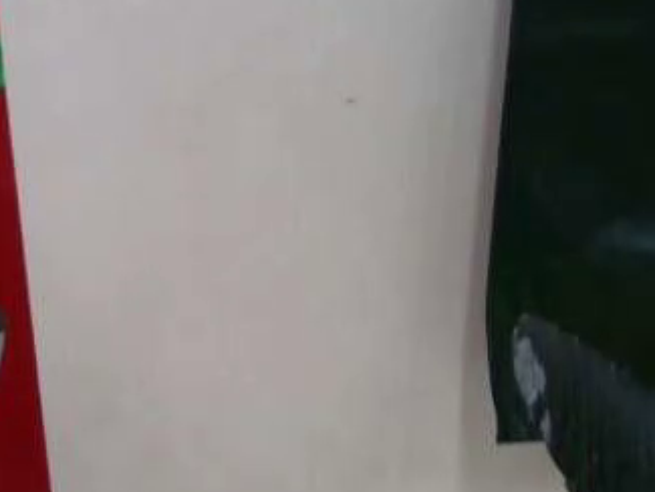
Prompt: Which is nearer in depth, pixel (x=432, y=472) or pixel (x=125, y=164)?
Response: pixel (x=125, y=164)

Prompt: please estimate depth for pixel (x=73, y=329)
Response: approx. 55.3 cm

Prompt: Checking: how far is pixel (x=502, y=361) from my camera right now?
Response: approx. 51.8 cm

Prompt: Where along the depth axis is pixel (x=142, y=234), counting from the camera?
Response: approx. 53.5 cm

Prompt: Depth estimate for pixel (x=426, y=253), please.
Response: approx. 55.8 cm

